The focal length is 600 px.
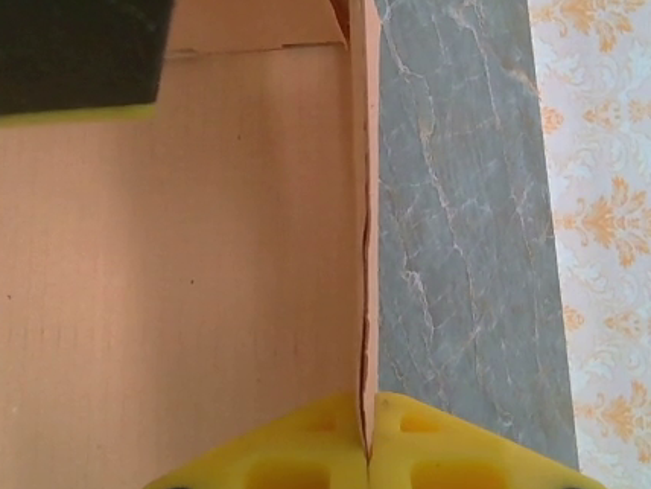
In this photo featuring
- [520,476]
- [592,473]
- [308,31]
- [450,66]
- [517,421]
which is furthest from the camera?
[592,473]

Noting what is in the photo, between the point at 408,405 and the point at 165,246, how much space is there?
0.07 m

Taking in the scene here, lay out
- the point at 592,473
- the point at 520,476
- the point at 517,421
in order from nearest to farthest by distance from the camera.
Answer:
the point at 520,476, the point at 517,421, the point at 592,473

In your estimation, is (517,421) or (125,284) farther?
(517,421)

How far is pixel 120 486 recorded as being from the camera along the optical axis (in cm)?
14.3

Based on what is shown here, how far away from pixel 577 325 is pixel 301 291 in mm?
346

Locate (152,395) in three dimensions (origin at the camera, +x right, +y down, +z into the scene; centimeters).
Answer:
(-3.9, 3.4, 14.0)

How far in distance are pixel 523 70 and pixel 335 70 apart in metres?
0.27

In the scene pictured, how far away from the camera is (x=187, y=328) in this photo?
0.453 feet

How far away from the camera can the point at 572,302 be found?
416 millimetres

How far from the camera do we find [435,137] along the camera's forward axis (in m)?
0.29

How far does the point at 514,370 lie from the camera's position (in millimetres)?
349

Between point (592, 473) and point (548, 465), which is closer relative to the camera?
point (548, 465)

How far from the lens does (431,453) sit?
0.239ft

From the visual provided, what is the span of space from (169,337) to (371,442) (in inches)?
2.99

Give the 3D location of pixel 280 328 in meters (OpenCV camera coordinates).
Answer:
(-0.010, 0.018, 0.132)

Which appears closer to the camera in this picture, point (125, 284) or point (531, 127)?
point (125, 284)

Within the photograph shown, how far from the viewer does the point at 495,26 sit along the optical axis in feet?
1.07

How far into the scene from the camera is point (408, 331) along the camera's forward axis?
27.6cm

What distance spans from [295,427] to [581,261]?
14.57 inches

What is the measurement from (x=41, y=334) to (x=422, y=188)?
0.18m

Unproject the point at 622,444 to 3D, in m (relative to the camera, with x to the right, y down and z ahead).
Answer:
(0.214, 0.143, 0.420)

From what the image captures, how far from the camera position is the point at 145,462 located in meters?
0.14
